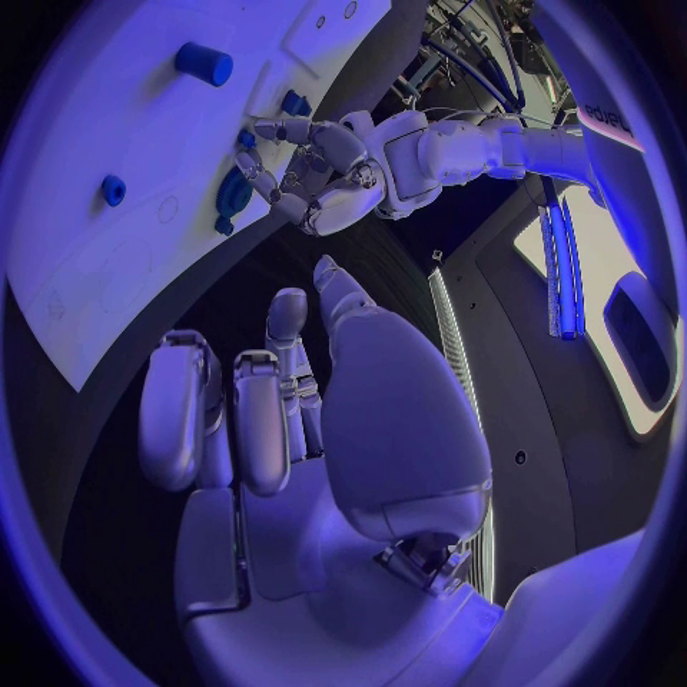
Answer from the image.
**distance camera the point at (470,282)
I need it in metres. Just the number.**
2.078

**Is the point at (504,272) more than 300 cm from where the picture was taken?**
No.

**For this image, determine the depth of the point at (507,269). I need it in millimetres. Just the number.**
1619

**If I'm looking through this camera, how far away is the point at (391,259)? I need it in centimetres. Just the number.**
216.9

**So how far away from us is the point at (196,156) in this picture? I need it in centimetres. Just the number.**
11.3

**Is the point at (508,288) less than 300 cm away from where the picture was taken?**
Yes.

